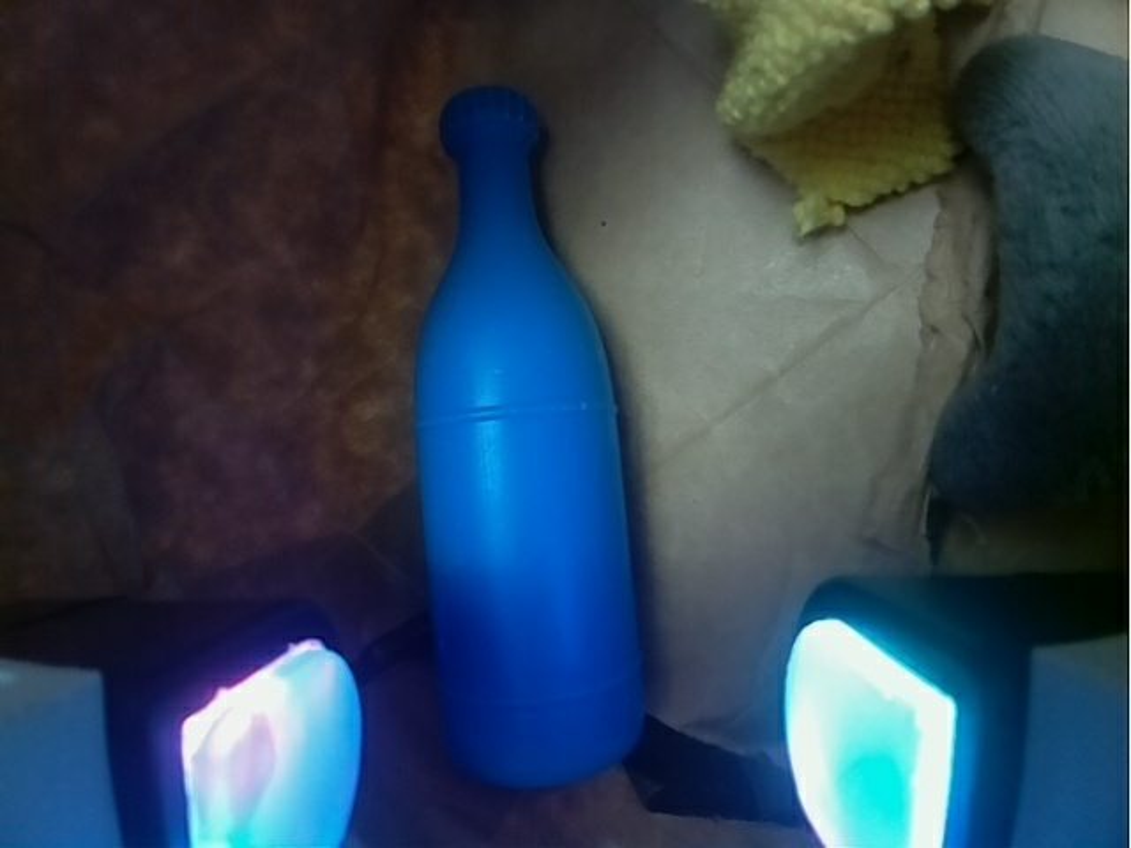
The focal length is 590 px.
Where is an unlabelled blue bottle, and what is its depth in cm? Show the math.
Location: (523, 495)
Edge pixels: (482, 87), (551, 785)
Size in pixels = √((551 − 482)² + (785 − 87)²) = 701 px
Physical size ≈ 11.1 cm
Depth = focal length × physical size ÷ size in pixels = 590 × 11.1 ÷ 701 = 9.3 cm
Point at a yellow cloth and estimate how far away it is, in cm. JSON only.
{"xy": [829, 87], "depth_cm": 6.7}
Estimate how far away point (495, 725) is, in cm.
8.7
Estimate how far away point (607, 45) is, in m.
0.093
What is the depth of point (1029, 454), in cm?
7.1
